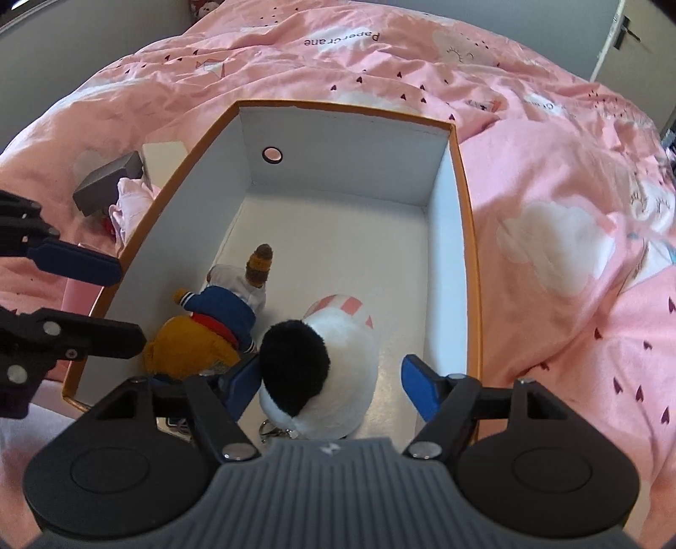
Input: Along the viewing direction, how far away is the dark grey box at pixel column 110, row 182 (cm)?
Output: ~26.2 centimeters
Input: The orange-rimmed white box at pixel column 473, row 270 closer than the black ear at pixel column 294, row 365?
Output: Nope
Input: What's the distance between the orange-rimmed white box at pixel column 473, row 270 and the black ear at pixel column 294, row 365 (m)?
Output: ~0.118 meters
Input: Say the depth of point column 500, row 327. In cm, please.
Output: ~25.8 centimeters
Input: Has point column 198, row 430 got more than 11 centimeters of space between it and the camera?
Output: Nope
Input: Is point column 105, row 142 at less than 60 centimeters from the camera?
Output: Yep
